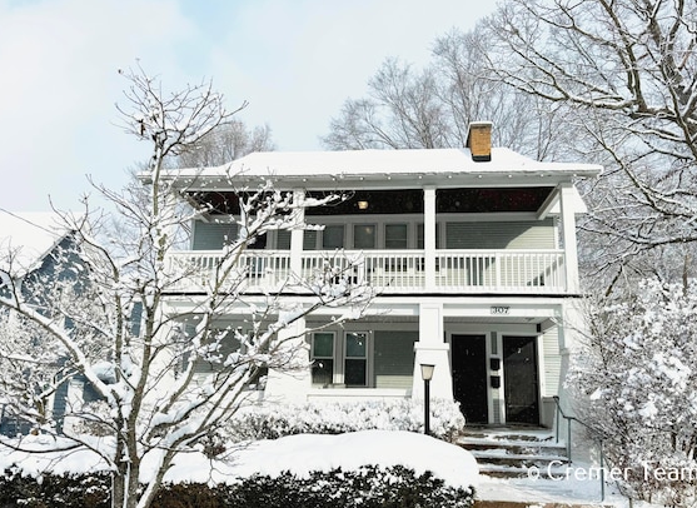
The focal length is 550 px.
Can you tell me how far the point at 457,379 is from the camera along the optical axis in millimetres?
14101

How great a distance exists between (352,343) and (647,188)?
8.11 meters

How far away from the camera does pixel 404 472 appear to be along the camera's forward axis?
253 inches

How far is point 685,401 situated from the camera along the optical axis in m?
7.33

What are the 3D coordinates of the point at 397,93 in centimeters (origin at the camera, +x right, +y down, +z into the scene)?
(250, -820, 2846)

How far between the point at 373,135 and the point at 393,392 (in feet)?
63.4

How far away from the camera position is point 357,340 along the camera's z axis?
14550 mm

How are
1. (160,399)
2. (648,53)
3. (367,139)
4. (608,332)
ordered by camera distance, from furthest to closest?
(367,139) > (648,53) > (608,332) > (160,399)

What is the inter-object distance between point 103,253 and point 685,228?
1479cm

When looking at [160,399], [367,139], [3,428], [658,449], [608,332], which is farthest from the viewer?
[367,139]

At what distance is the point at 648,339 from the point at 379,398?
5592 mm

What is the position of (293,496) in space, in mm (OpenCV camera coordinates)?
(-644, 2838, 6458)

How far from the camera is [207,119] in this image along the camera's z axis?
6055 mm

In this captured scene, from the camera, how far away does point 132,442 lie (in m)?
5.27

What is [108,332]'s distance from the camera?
5.63 meters

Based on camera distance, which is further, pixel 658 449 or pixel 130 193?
pixel 658 449

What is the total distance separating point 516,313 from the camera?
39.2 ft

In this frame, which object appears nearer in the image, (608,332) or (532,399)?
(608,332)

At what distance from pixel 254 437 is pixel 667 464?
6322mm

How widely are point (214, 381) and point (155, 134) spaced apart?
260cm

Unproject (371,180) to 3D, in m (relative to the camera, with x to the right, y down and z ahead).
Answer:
(0.53, -1.70, 12.90)

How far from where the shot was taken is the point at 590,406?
9673 mm

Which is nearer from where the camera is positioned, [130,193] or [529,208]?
[130,193]
